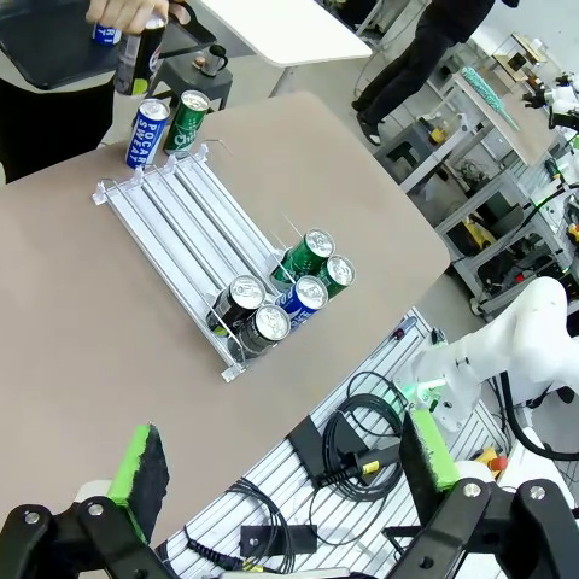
Question: What's the minimum gripper opening that fits around the blue can near (306,296) in millimetres?
Answer: 64 millimetres.

Question: What's the camera depth reading for the blue can near (306,296) in millimetres?
Answer: 604 millimetres.

Question: Could you work out the distance between the black tray near (44,35) and the blue can near (306,296) in millimetres?
Answer: 619 millimetres.

